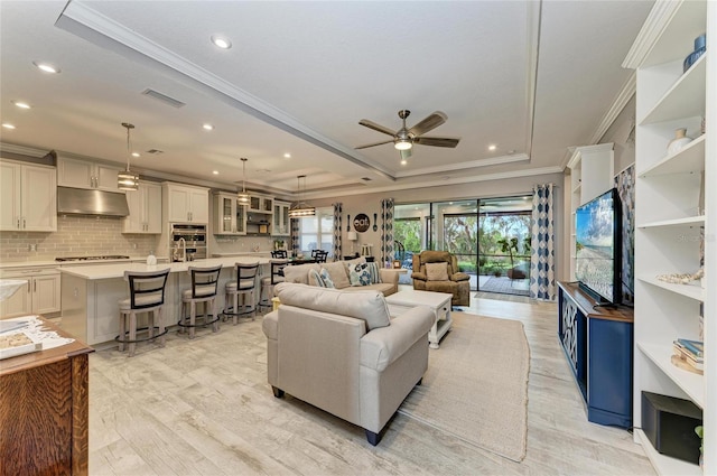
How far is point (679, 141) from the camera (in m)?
1.650
